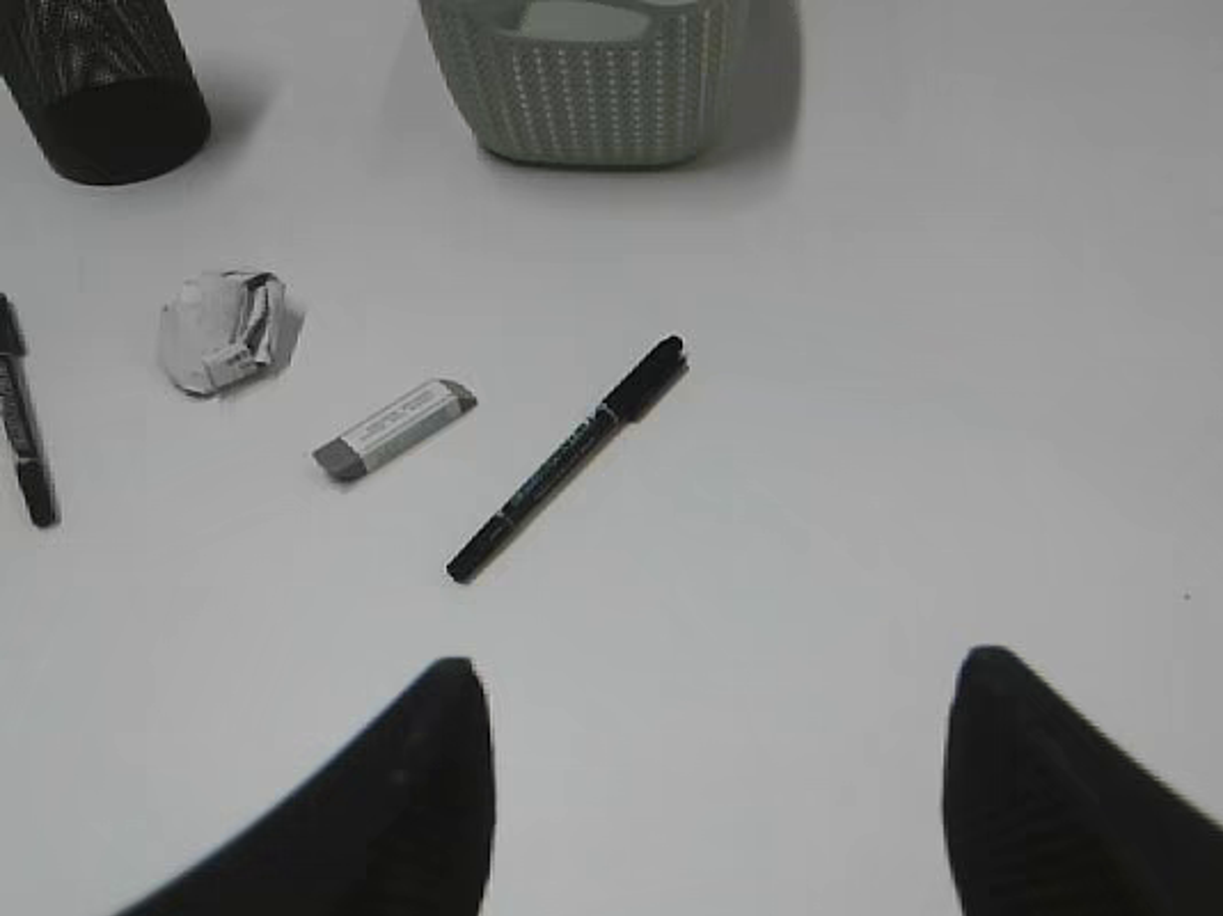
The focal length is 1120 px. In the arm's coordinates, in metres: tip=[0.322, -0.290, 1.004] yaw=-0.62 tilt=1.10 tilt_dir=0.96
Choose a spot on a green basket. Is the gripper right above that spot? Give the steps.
Green basket: at (601, 79)
Where the gripper would land: below the picture
Error right in the picture ≈ -0.048 m
Error up in the picture ≈ 0.397 m
Picture right, in the arm's axes = (cos(yaw), sin(yaw)) = (cos(-0.62), sin(-0.62)) = (0.814, -0.581)
Picture up, in the arm's axes = (-sin(yaw), cos(yaw)) = (0.581, 0.814)
Move = error right × picture right + error up × picture up = -0.048 × (0.814, -0.581) + 0.397 × (0.581, 0.814) = (0.192, 0.351) m
Goal = tip + move = (0.322, -0.290) + (0.192, 0.351) = (0.514, 0.061) m
Distance to move = √(0.192² + 0.351²) = 0.400 m
Lined up (within 0.02 m)? 0.400 ≥ 0.02, so no
